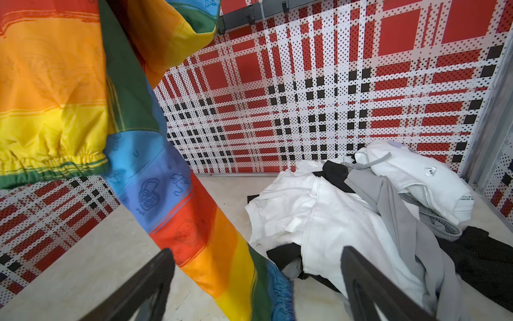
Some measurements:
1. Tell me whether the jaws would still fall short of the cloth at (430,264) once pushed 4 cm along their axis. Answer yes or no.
Yes
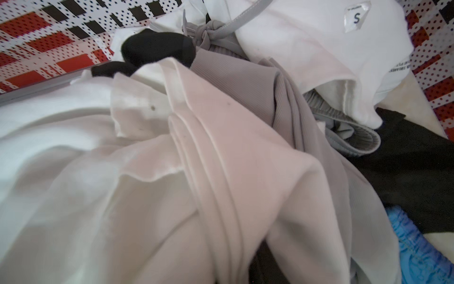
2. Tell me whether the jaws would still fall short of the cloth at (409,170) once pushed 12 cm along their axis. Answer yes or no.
No
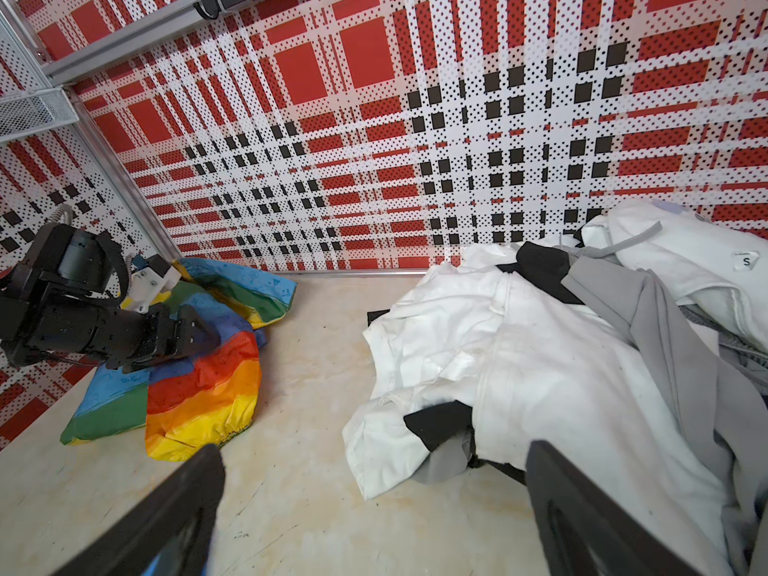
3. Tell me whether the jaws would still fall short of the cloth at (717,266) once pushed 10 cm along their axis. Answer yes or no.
Yes
